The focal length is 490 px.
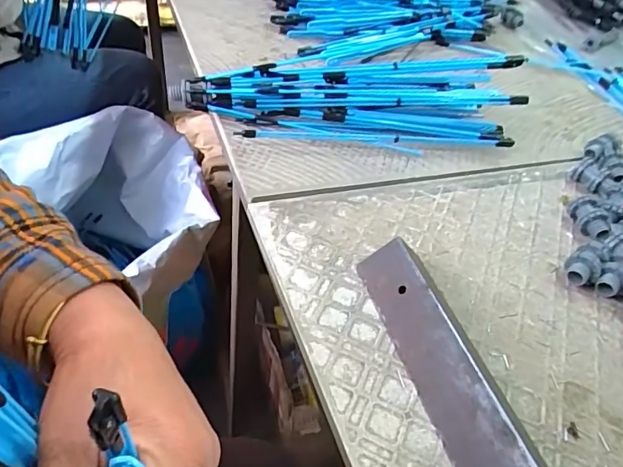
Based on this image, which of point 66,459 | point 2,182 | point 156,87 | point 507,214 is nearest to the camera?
point 66,459

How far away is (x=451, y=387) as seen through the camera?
26.7cm

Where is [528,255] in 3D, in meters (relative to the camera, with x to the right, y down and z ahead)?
(0.168, 0.017, 0.376)

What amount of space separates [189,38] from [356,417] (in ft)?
1.594

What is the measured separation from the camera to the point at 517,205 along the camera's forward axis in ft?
1.386

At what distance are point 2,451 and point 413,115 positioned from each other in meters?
0.400

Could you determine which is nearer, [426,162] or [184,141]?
[426,162]

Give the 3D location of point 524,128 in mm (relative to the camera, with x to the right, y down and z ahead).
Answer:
(224, -111, 512)

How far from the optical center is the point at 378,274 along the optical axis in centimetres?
32.9

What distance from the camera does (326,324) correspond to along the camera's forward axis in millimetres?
306

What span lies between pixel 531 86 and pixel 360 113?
0.885 ft

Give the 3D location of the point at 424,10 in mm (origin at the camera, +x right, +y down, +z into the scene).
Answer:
(148, -293, 640)

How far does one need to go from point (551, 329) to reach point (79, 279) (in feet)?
0.951

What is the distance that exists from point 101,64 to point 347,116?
654mm

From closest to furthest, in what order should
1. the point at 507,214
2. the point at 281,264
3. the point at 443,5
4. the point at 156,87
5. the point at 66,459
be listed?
1. the point at 66,459
2. the point at 281,264
3. the point at 507,214
4. the point at 443,5
5. the point at 156,87

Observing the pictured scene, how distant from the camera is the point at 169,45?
7.340 ft

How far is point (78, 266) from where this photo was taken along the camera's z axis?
24.3 centimetres

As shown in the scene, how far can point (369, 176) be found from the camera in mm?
422

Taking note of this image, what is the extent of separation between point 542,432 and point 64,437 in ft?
0.792

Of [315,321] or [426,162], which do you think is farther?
[426,162]

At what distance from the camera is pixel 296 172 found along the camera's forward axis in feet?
1.345

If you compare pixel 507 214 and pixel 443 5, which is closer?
pixel 507 214

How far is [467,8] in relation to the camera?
2.137 ft
